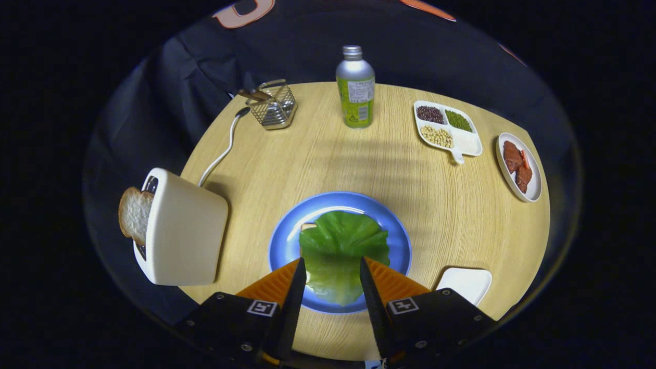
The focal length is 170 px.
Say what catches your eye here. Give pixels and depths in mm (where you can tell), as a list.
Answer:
- bread slice (134, 213)
- leafy greens (341, 245): 216 mm
- plate (286, 231): 247 mm
- divided tray (446, 127): 280 mm
- bottle (355, 88): 224 mm
- toaster (184, 231)

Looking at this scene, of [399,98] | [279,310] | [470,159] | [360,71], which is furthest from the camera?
[399,98]

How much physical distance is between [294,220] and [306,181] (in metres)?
0.086

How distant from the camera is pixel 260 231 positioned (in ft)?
0.899

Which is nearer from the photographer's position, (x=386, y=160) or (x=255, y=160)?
(x=386, y=160)

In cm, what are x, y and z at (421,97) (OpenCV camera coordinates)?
(24.8, -27.2, 35.1)

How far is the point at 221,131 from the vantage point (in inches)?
17.06

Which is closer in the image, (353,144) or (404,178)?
(404,178)

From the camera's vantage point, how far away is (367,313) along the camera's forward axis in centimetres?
18.0

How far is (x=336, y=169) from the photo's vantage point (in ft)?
0.987

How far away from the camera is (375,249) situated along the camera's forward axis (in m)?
0.209

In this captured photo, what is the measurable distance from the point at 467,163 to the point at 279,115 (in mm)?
406

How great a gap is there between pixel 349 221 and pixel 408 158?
17.2 cm

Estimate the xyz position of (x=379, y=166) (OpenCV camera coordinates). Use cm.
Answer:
(8.9, -3.7, 28.8)

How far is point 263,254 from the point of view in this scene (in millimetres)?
254

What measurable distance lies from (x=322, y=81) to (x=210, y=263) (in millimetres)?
710

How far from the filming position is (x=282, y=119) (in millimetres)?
347

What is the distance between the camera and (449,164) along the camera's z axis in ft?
0.858
